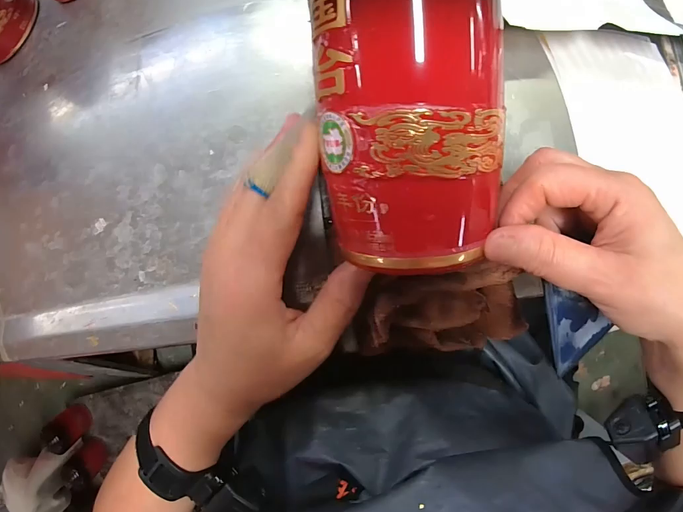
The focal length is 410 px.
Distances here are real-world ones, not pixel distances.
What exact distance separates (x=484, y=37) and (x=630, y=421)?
0.737 ft

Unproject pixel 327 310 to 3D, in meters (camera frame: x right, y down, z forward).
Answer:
(-0.007, 0.027, 0.203)

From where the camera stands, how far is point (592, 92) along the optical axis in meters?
0.25

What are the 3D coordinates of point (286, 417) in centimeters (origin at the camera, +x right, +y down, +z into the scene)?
(-4.3, 11.5, 27.8)

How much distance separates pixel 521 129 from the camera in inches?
10.11

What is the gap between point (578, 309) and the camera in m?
0.18

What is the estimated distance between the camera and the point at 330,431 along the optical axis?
0.841 feet

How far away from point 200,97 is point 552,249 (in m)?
0.24

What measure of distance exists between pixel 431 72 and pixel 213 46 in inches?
7.30

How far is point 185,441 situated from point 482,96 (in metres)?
0.25

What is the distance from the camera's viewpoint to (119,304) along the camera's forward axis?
0.27 metres

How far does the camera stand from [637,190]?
14.4cm

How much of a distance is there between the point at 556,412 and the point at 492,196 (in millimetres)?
254

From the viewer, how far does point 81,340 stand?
270mm

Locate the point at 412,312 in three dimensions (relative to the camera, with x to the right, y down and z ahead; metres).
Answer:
(0.039, 0.031, 0.221)

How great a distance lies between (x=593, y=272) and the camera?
15.3 centimetres

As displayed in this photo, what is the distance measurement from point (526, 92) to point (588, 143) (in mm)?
60

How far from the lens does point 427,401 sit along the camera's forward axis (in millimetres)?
265
